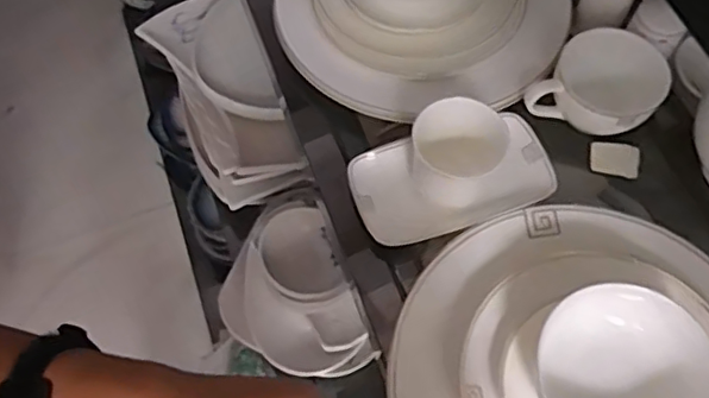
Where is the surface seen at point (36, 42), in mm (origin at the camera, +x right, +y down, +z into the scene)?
(-878, -431, 1836)

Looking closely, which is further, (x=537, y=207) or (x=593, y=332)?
(x=537, y=207)

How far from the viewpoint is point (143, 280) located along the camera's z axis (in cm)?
156.8

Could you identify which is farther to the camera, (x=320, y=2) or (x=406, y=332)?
(x=320, y=2)

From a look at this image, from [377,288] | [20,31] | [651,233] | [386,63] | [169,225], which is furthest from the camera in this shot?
[20,31]

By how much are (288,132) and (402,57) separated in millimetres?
249

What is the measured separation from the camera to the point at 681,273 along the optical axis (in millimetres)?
521

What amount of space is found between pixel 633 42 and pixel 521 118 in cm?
10.3

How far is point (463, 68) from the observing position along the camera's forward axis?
0.576m

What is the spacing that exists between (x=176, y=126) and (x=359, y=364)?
947 millimetres

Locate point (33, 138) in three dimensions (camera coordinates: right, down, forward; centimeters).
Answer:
(-88.1, -16.5, 182.7)

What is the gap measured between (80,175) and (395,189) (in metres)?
1.538

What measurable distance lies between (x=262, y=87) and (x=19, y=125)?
1273 mm

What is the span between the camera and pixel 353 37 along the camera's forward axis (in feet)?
1.974

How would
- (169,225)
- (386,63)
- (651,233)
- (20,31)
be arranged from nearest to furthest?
(651,233) → (386,63) → (169,225) → (20,31)

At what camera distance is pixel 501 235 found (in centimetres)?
53.0

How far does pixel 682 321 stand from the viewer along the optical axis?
0.445 metres

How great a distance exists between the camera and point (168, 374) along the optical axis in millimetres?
358

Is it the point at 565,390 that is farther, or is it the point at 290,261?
the point at 290,261

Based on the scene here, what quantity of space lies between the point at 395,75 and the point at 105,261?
116.6 centimetres

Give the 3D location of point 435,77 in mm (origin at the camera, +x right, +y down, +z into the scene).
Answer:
(68, -102, 576)

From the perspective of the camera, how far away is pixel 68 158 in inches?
72.86

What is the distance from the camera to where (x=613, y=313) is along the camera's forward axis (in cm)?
45.2
